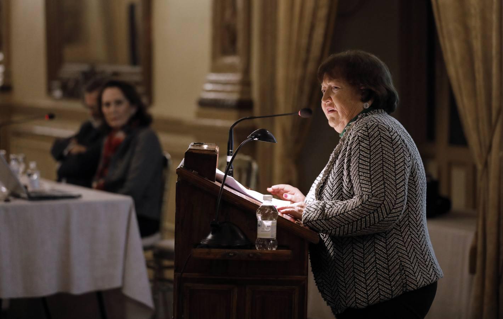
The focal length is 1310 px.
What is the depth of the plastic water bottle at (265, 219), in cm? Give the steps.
Edge pixels: (267, 194), (266, 250)
Real size ~ 16.2 cm
Size in the image = sqrt((267 - 266)**2 + (250 - 194)**2) = 56 px
Distance = focal length * real size / size in the image = 1310 * 16.2 / 56 = 379.0 cm
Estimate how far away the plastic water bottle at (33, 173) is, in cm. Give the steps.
Edge pixels: (30, 161), (36, 189)
Real size ~ 18.3 cm
Size in the image = sqrt((36 - 30)**2 + (189 - 161)**2) = 29 px
Distance = focal length * real size / size in the image = 1310 * 18.3 / 29 = 826.7 cm
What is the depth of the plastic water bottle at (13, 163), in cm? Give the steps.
Edge pixels: (10, 153), (18, 175)
Real size ~ 16.1 cm
Size in the image = sqrt((18 - 10)**2 + (175 - 153)**2) = 23 px
Distance = focal length * real size / size in the image = 1310 * 16.1 / 23 = 917.0 cm
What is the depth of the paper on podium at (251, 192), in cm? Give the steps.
Edge pixels: (215, 173), (285, 205)
Real size ~ 24.6 cm
Size in the image = sqrt((285 - 215)**2 + (205 - 173)**2) = 77 px
Distance = focal length * real size / size in the image = 1310 * 24.6 / 77 = 418.5 cm
